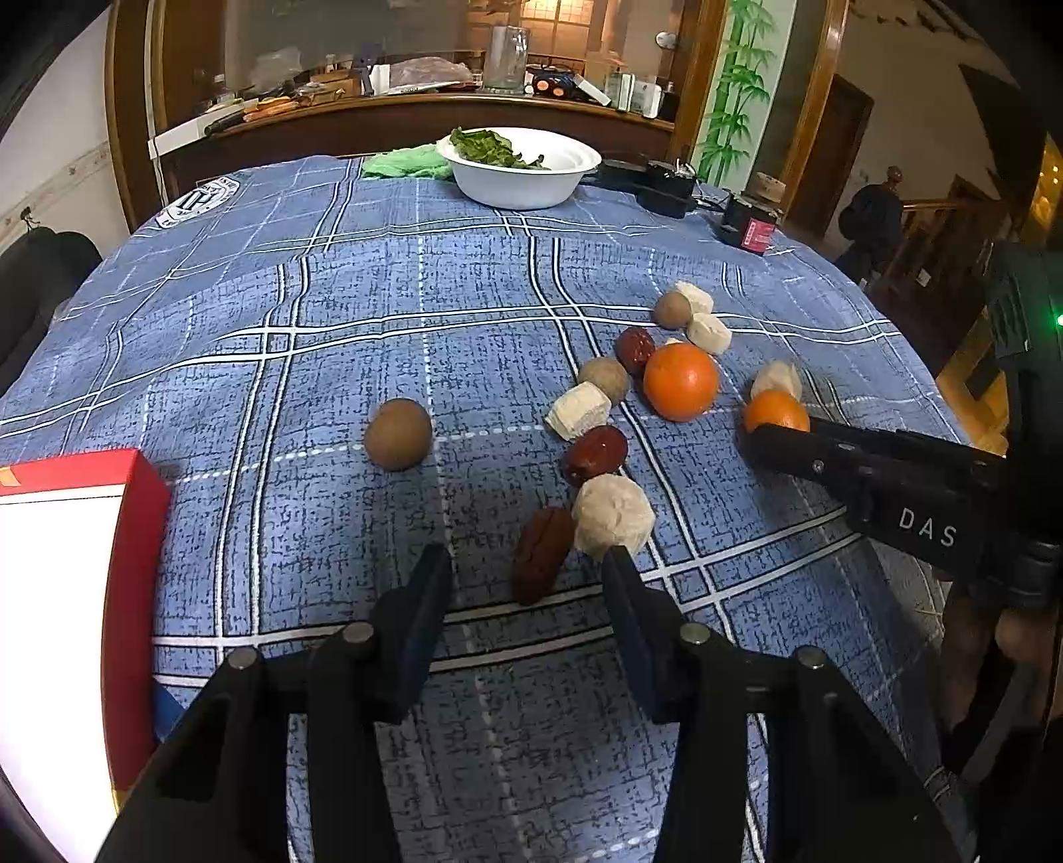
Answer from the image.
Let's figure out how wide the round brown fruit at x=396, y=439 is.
2.3 cm

